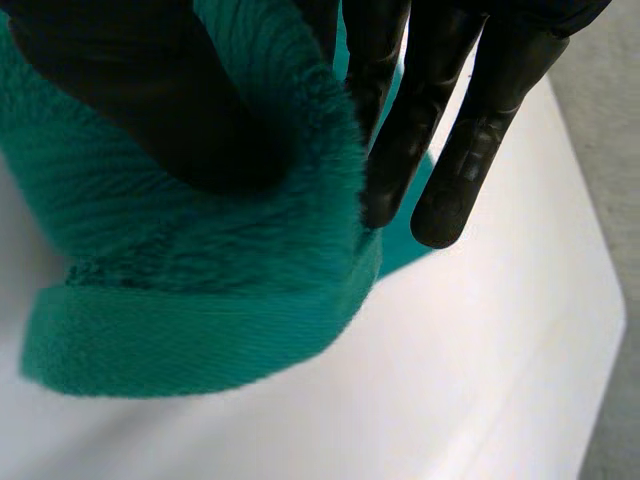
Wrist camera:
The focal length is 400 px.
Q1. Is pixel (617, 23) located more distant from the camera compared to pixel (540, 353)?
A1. yes

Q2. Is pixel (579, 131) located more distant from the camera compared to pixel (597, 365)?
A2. yes

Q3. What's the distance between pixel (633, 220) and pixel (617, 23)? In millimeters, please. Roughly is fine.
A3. About 256 millimeters apart.

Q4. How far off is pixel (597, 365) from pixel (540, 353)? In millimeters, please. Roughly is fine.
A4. approx 162 millimeters

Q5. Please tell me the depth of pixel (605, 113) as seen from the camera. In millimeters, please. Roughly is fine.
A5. Looks like 520 millimeters.

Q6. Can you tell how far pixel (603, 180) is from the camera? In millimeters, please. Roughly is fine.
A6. Estimated at 546 millimeters.

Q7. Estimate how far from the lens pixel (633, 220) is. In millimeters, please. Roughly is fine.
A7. I'd estimate 539 millimeters.

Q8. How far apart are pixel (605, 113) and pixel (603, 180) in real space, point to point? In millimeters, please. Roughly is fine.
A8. Around 91 millimeters, point to point.

